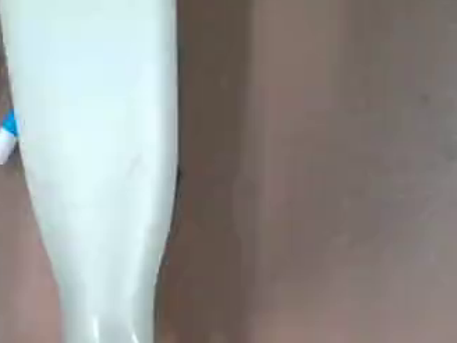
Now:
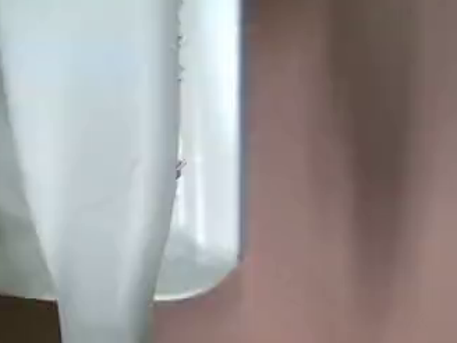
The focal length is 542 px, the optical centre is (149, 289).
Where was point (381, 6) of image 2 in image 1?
out of view
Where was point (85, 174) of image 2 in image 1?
moved
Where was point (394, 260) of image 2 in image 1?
out of view
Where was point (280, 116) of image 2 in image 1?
out of view
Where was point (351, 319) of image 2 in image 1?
out of view
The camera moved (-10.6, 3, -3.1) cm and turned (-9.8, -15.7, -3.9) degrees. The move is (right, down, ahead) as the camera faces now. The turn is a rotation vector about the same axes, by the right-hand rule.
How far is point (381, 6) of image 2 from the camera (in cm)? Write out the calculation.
In image 1: out of view, so can't triangulate
Estimated depth ≈ 20.4 cm
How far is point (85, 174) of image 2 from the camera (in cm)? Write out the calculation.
In image 1: it moved, so can't triangulate
Estimated depth ≈ 11.3 cm
